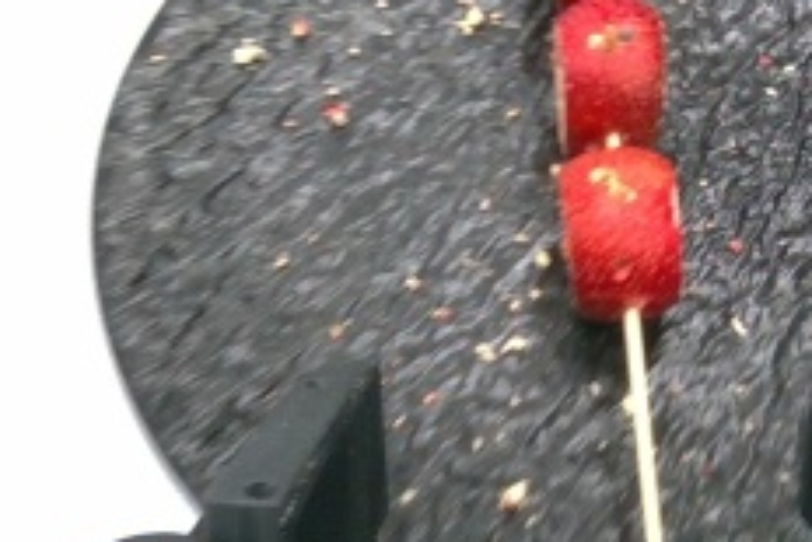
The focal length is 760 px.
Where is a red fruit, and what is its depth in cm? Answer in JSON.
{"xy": [621, 190], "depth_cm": 13.3}
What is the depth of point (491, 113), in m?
0.17
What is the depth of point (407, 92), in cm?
16.7
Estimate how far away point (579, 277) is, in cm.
13.5
